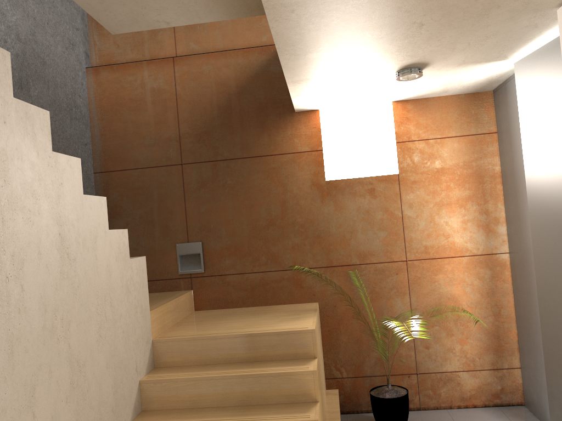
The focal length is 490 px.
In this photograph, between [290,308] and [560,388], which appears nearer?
[560,388]

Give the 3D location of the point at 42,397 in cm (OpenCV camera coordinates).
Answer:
(-95, 75, 194)

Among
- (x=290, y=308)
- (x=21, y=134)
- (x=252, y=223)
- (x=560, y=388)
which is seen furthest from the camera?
(x=252, y=223)

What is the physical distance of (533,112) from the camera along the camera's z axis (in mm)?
2970

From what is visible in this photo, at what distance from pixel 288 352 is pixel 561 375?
5.37 feet

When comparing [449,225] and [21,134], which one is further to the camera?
[449,225]

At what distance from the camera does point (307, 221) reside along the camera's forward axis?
4.05m

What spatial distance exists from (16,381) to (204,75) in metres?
2.99

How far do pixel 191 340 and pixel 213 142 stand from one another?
5.75 feet

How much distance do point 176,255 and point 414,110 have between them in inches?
91.6

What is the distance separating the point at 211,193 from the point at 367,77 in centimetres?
164

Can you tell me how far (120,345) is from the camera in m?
2.67

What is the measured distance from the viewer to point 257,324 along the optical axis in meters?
3.32

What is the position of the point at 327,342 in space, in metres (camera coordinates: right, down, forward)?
(0.39, 1.09, 4.01)

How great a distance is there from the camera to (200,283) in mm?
4129

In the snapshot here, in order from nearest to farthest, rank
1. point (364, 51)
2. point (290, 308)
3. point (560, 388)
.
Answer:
point (364, 51) → point (560, 388) → point (290, 308)

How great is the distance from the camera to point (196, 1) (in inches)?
103

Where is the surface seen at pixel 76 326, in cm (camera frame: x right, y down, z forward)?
(-94, 53, 224)

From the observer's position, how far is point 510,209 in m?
3.78

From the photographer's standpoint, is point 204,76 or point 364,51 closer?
point 364,51

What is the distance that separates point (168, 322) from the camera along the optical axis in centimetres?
346

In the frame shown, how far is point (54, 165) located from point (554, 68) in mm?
2682

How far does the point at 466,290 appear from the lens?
3914 millimetres
